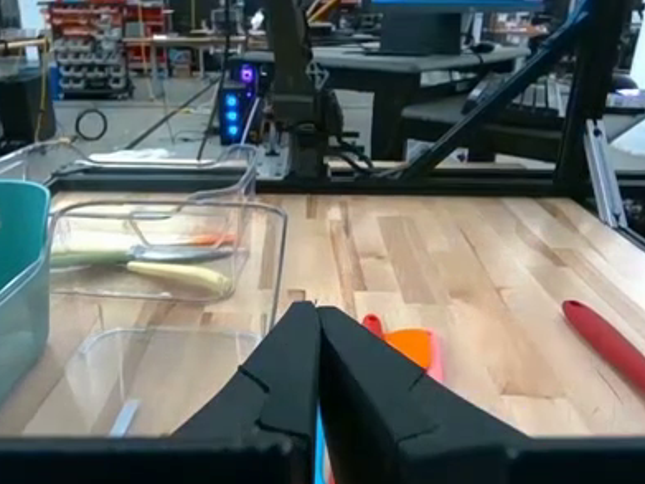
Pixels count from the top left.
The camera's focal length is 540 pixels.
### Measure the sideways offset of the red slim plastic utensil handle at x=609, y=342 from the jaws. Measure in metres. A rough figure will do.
right: 0.24

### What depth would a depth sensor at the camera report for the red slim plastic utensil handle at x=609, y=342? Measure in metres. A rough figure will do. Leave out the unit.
0.39

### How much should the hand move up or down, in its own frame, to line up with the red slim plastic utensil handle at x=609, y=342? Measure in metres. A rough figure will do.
down: 0.16

